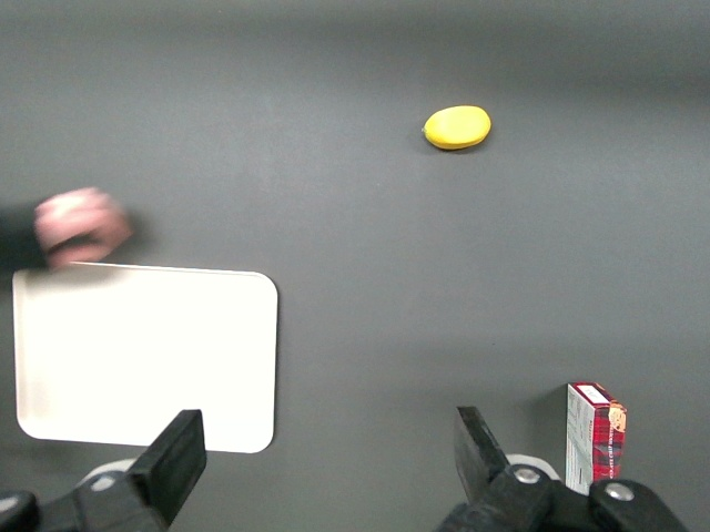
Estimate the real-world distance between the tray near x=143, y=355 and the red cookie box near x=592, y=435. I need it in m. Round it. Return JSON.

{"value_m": 0.60}

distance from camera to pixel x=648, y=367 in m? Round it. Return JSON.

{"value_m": 0.58}

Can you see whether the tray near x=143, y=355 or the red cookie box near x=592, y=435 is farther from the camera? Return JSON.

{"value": "tray"}

